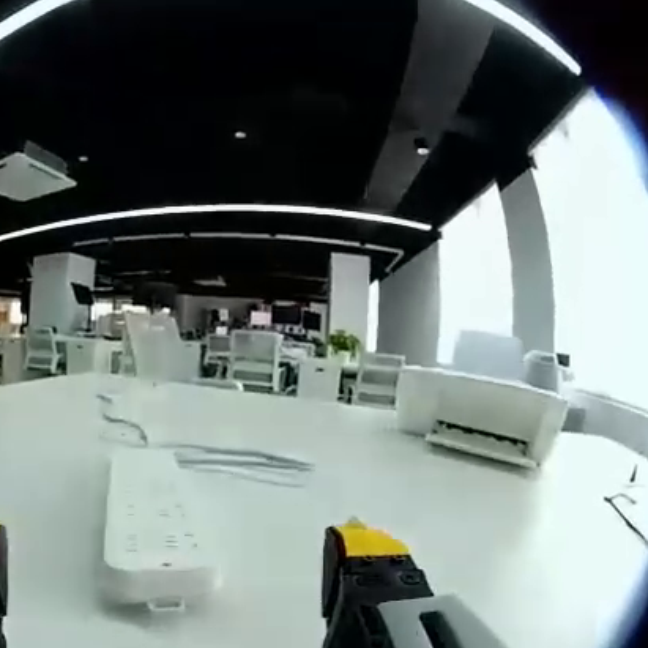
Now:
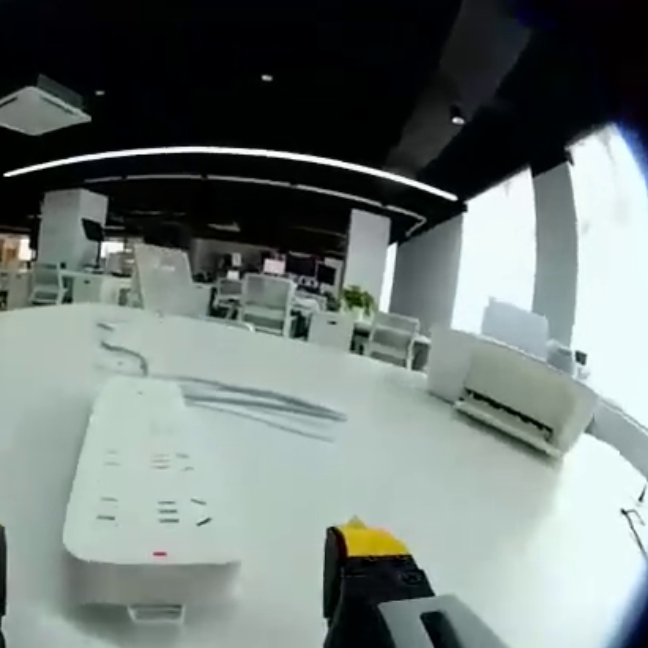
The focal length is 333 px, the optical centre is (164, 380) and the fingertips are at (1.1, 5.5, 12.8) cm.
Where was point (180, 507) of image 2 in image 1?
[179, 539]
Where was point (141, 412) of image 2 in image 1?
[143, 477]
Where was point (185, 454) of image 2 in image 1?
[180, 505]
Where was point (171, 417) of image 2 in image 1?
[168, 479]
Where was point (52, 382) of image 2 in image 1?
[60, 452]
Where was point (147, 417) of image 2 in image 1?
[152, 481]
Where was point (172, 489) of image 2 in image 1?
[174, 528]
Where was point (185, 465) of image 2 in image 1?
[182, 513]
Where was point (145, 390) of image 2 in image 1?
[146, 458]
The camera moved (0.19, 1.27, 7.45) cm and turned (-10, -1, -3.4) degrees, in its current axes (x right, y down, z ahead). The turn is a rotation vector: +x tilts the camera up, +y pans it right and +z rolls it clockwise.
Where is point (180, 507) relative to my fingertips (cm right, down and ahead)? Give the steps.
Match in image 1: (179, 539)
Lens distortion: too large to triangulate
Depth by eye ≈ 12.8 cm
Right of the camera ≈ 0.7 cm
Down from the camera ≈ 5.2 cm
From the fingertips = (right, down, depth) - fingertips = (0.7, 5.2, 12.8) - (1.1, 5.5, 12.8) = (-0.4, -0.3, 0.0) cm
Between the fingers? yes
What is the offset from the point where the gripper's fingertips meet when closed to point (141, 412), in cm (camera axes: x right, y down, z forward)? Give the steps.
Match in image 1: (143, 477)
Lens distortion: small
Corrected for the turn = (143, 477) rotated by (10, 1, 3.4) degrees = (146, 415)
Disparity in x = 146 - 141 = 5 px, too small to triangulate
Depth by eye ≈ 22.0 cm
Right of the camera = (x - centre x) · depth / focal length = (141 - 164) · 22.0 / 333 = -1.5 cm
Down from the camera = (y - centre y) · depth / focal length = (412 - 380) · 22.0 / 333 = 2.1 cm
From the fingertips = (right, down, depth) - fingertips = (-1.5, 2.1, 22.0) - (1.1, 5.5, 12.8) = (-2.6, -3.4, 9.2) cm
Between the fingers? no
